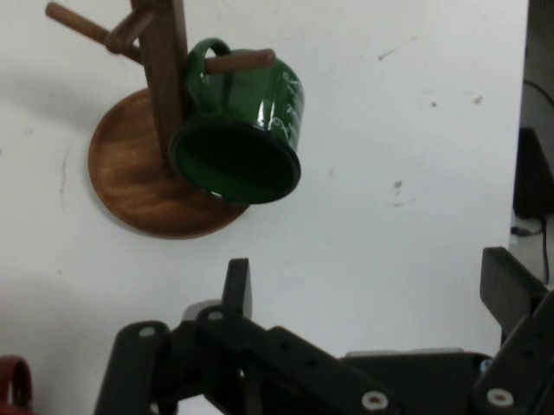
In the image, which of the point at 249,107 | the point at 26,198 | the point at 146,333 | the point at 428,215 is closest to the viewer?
the point at 146,333

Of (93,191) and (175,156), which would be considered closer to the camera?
(175,156)

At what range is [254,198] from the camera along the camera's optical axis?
1.296ft

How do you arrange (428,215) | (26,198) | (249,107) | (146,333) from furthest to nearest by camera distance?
(428,215) > (26,198) > (249,107) > (146,333)

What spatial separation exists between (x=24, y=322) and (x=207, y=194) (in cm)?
16.7

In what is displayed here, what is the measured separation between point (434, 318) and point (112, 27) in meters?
0.399

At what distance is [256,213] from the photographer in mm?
451

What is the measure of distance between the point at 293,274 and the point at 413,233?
0.117 m

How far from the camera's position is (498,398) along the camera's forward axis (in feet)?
0.314

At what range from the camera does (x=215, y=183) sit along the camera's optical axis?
0.395 meters

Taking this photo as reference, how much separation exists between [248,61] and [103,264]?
20.4 cm

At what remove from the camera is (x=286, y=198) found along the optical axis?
0.461m

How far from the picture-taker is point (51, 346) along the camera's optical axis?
1.264ft

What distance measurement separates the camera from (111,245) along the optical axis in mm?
422

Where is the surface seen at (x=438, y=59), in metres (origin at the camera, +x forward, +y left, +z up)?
(0.548, -0.167, 0.154)

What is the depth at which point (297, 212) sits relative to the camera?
0.457 meters

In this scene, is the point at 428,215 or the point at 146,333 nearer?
the point at 146,333

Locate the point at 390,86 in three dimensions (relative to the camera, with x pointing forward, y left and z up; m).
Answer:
(0.526, -0.114, 0.121)

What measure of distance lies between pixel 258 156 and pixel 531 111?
3.466ft

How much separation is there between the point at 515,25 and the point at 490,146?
0.166 meters

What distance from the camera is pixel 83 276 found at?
409 mm

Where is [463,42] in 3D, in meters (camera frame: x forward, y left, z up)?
(0.561, -0.198, 0.175)

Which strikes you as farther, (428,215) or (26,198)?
(428,215)
